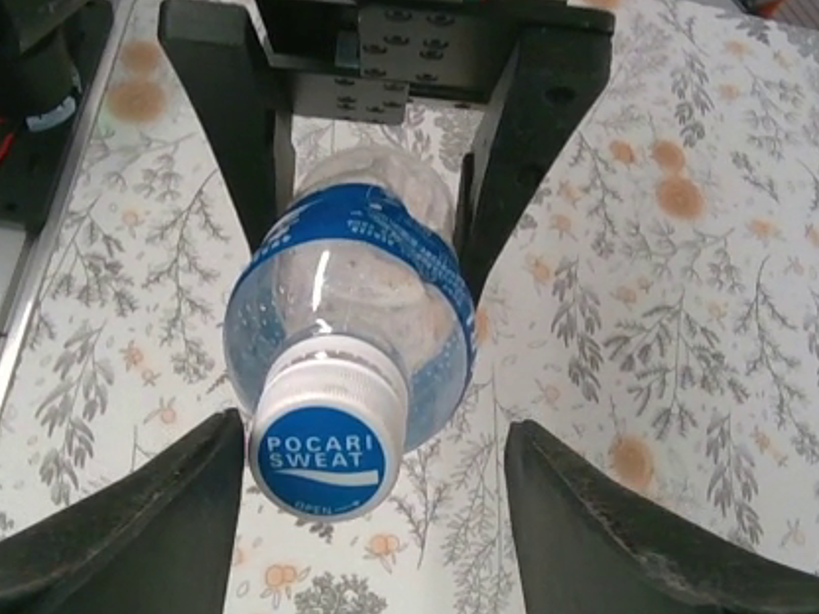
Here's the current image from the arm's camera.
**Printing this photo line by line beginning at the top, would the bottle at (x=349, y=315) start printing later than the cap at (x=331, y=410)?
Options: yes | no**
no

**In a NumPy image array indexed as img[row, col] with row 0 at the top, is the row index of the bottle at (x=349, y=315) larger than that of the cap at (x=331, y=410)?
Options: no | yes**
no

